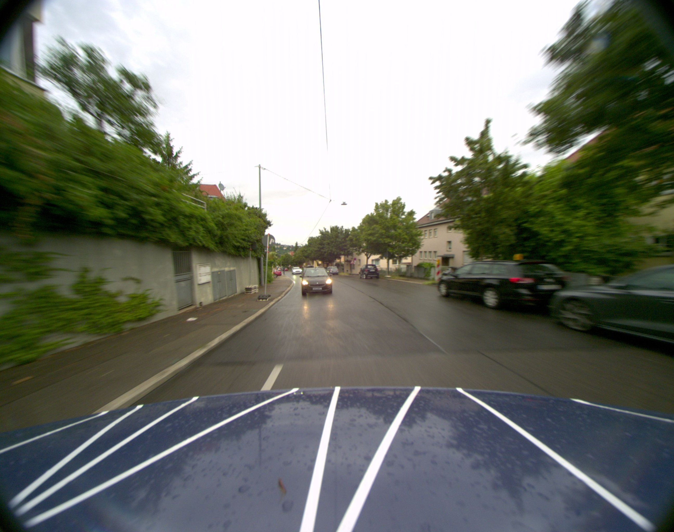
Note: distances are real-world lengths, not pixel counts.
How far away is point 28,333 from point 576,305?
973cm

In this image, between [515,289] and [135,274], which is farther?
[515,289]

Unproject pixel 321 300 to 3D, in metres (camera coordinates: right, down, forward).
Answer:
(-0.77, 1.48, 10.82)

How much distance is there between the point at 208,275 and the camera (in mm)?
9433

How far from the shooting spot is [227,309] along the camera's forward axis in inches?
352

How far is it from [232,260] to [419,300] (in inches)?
363

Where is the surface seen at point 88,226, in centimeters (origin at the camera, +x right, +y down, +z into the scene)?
(-427, -72, 404)

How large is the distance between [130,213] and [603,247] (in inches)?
678

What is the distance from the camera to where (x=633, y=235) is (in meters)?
11.4

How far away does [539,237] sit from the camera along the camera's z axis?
40.6ft

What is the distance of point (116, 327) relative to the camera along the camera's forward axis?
5.18 metres

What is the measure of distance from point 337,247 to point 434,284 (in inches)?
1237

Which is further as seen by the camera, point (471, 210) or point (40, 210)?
point (471, 210)

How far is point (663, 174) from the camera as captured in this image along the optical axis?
21.3 ft

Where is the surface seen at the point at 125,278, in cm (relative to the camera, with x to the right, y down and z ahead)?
(-503, 23, 560)

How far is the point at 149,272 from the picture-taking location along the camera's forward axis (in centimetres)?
636

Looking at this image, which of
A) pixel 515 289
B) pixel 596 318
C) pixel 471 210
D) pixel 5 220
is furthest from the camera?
pixel 471 210

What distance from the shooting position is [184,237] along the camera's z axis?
292 inches

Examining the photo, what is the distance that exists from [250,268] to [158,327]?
30.1 feet

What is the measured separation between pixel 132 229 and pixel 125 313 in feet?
6.46

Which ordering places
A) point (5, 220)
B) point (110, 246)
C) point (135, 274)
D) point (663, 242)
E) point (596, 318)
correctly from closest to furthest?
1. point (5, 220)
2. point (596, 318)
3. point (110, 246)
4. point (135, 274)
5. point (663, 242)

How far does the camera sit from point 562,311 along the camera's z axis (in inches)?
198
